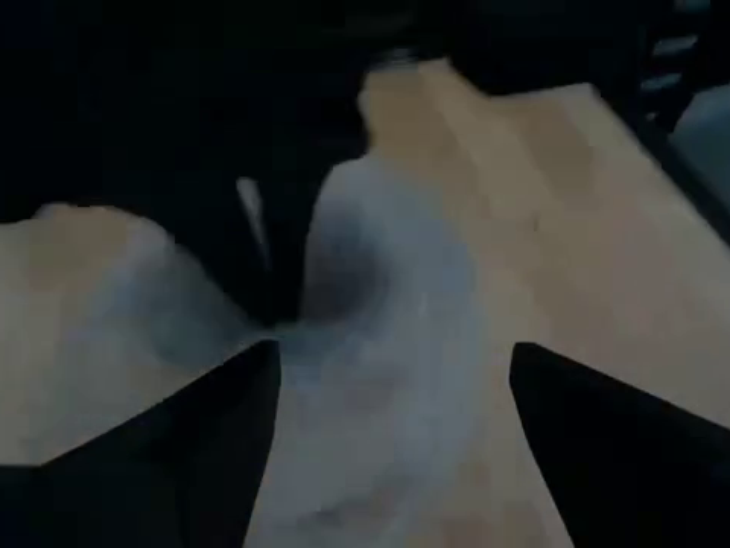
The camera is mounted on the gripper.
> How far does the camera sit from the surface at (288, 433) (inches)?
9.5 inches or so.
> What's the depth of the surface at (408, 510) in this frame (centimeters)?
It's 21.8 centimeters away.
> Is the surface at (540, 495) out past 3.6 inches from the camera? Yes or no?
Yes.
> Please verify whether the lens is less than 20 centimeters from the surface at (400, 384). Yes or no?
No.
